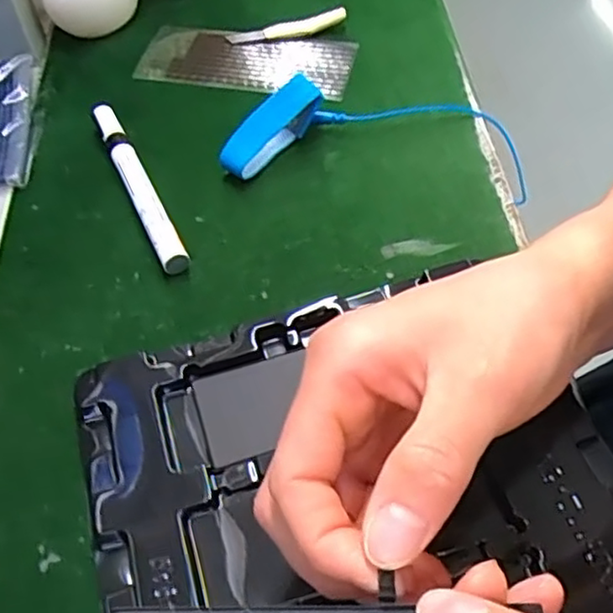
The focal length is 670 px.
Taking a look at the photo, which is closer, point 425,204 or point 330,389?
point 330,389

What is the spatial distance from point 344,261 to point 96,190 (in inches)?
6.24

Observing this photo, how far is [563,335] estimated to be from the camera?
0.202 metres

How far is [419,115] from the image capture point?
43.3 centimetres

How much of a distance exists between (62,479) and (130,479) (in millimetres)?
41

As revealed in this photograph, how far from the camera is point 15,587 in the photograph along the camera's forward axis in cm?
27.3

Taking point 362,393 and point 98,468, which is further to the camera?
point 98,468

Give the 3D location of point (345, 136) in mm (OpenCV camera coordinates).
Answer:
(25, -108, 429)

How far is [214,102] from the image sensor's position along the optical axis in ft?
1.468

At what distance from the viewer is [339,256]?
0.369 m

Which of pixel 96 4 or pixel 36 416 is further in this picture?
pixel 96 4

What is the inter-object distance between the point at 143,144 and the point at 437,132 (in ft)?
0.607

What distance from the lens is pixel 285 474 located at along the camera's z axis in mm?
188

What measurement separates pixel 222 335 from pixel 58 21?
11.49 inches

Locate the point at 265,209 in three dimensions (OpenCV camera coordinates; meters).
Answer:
(-0.024, -0.057, 0.394)

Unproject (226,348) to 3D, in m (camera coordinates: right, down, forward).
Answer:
(-0.039, 0.021, 0.326)

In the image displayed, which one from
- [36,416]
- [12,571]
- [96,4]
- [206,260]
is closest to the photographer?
[12,571]

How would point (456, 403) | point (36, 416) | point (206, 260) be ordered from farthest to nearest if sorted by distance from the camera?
point (206, 260), point (36, 416), point (456, 403)

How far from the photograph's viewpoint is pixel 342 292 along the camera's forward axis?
360 mm

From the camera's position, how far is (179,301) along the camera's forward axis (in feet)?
1.172

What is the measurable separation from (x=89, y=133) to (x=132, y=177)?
2.38 inches

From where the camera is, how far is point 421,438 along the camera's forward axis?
0.179 m

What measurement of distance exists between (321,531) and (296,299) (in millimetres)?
187
